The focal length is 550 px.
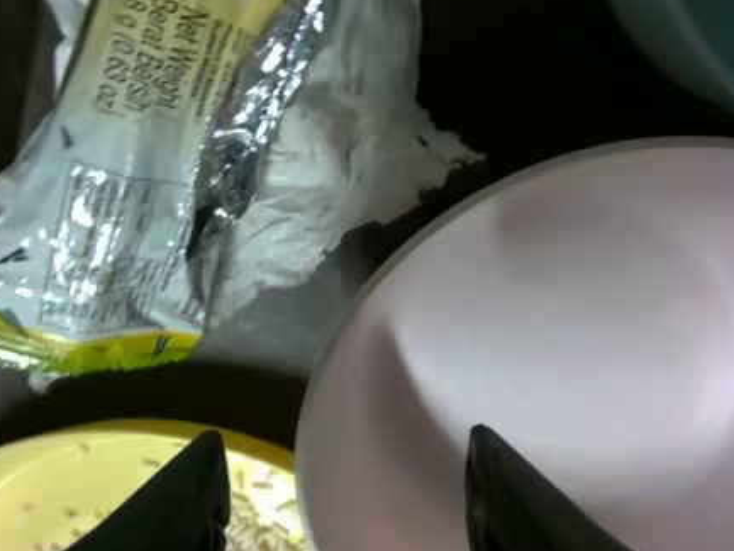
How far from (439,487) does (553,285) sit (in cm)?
6.1

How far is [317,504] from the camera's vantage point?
0.11m

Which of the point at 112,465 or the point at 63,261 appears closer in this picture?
the point at 63,261

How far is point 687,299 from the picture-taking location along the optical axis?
0.14m

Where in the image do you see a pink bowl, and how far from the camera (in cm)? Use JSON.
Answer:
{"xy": [595, 346], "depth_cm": 14.4}

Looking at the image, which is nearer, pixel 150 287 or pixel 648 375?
pixel 150 287

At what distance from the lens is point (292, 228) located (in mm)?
134

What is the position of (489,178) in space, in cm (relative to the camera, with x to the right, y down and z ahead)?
(2.9, -2.3, 13.2)

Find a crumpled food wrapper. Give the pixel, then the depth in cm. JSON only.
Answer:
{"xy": [173, 175], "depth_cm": 10.6}

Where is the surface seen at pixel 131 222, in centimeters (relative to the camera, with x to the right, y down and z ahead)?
(-4.8, -1.1, 11.0)

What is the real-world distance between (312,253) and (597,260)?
0.228 feet

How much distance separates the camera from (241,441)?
5.64 inches

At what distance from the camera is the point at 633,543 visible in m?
0.15

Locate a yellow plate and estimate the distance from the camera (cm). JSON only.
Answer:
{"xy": [0, 516], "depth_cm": 15.9}

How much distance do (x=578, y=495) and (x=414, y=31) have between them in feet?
0.42

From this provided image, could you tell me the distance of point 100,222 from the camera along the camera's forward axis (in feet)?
0.35

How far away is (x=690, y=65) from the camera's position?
3.58 inches

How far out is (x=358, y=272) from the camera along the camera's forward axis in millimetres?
139

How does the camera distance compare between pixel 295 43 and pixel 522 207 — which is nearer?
pixel 295 43

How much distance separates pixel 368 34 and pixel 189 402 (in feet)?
0.35
